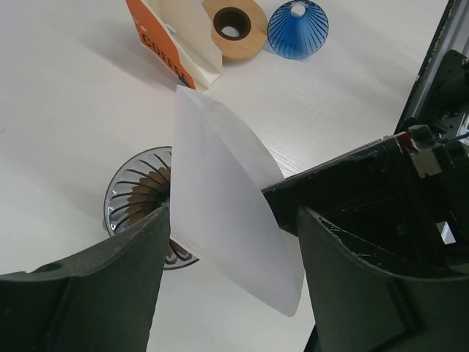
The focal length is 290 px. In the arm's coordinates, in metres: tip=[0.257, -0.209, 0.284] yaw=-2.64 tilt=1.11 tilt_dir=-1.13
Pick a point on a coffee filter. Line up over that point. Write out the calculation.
Coffee filter: pixel (212, 162)
Where the gripper would land: (230, 215)
Error right in the picture ≈ -0.011 m
Error up in the picture ≈ 0.028 m
Picture right, in the arm's axes = (cos(yaw), sin(yaw)) = (cos(-2.64), sin(-2.64)) = (-0.877, -0.481)
Picture up, in the arm's axes = (-sin(yaw), cos(yaw)) = (0.481, -0.877)
Move = error right · picture right + error up · picture up = -0.011 · (-0.877, -0.481) + 0.028 · (0.481, -0.877) = (0.023, -0.019) m
Goal = tip + move = (0.257, -0.209) + (0.023, -0.019) = (0.280, -0.228) m
Distance to move = √(0.023² + (-0.019)²) = 0.030 m
Already lined up (within 0.02 m)? 0.030 ≥ 0.02, so no
